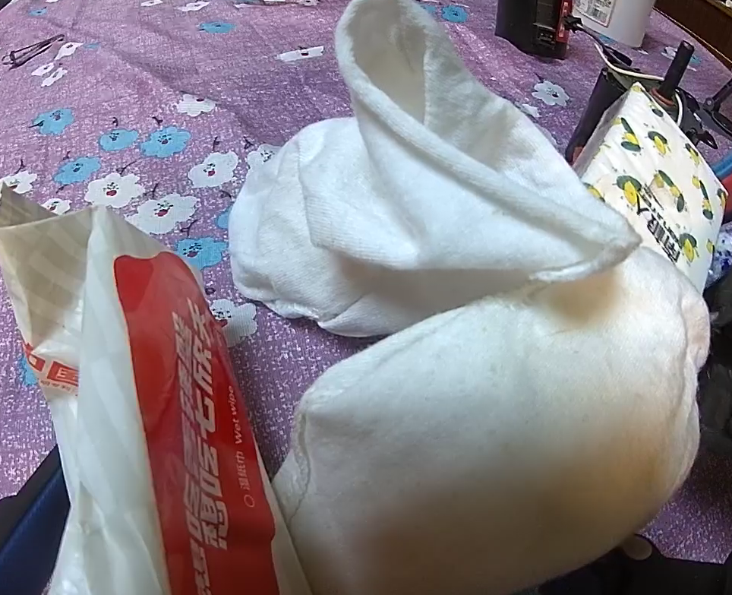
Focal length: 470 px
the white towel at (484, 407) observed depth - 72mm.
viewer distance to the red label at (173, 468) - 64mm.
the point at (605, 194) or the point at (410, 476) farther away - The point at (605, 194).
distance from camera to the lemon-print tissue pack at (659, 179) - 115mm.
